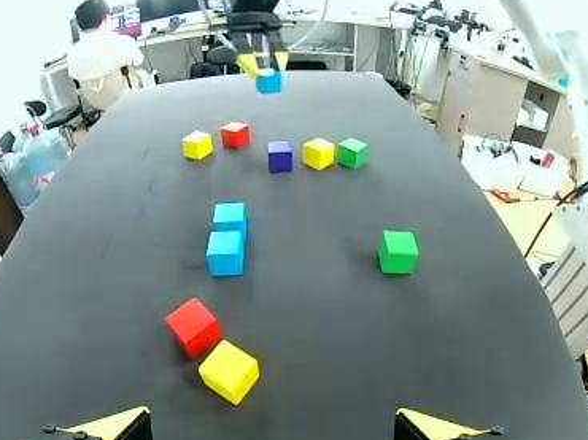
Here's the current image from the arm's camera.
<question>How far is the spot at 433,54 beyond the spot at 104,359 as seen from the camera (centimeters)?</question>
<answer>~190.7 centimetres.</answer>
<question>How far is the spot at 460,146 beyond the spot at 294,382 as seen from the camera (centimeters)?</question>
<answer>~172.8 centimetres.</answer>
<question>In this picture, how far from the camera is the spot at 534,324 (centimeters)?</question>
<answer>~27.1 centimetres.</answer>
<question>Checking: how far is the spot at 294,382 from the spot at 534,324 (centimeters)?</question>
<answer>~25.8 centimetres.</answer>
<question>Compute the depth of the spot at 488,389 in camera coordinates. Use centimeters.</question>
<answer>~22.3 centimetres.</answer>
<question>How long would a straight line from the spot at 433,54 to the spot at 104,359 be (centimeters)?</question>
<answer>~265.0 centimetres.</answer>
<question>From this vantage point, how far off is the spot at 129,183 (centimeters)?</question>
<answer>~44.1 centimetres.</answer>
